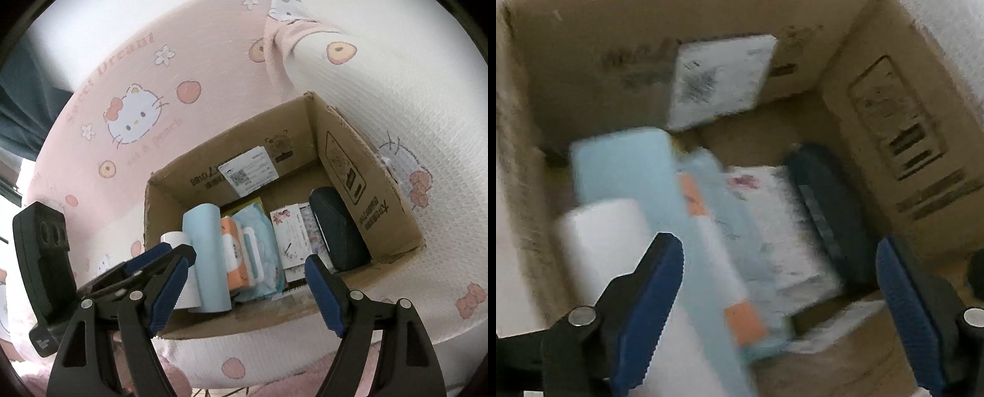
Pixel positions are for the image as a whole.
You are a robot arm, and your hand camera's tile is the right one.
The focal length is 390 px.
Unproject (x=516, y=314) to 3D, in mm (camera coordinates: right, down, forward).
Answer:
(-175, 95, 255)

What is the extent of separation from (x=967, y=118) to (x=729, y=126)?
0.732 feet

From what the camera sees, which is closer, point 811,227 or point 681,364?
point 681,364

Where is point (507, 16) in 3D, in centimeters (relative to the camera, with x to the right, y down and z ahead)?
(-11.7, -8.1, 14.7)

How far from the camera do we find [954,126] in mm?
260

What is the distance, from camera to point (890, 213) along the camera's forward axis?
328 mm

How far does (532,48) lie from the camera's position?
0.578ft

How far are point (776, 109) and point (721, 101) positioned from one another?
0.097 m

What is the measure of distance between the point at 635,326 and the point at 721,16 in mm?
208

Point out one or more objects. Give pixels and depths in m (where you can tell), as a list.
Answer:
- dark case (831, 208): 0.360 m
- open cardboard box (925, 126): 0.282 m
- light-blue roll (631, 176)
- white roll (618, 245)

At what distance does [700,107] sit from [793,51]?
9.1 centimetres

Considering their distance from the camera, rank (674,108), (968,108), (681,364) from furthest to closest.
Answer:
1. (674,108)
2. (968,108)
3. (681,364)

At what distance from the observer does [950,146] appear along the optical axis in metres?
0.266

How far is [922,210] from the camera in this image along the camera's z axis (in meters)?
0.298

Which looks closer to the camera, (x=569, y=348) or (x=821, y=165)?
(x=569, y=348)

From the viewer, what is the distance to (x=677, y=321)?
0.194 m

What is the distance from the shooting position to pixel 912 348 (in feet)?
0.265

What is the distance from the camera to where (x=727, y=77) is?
11.55 inches
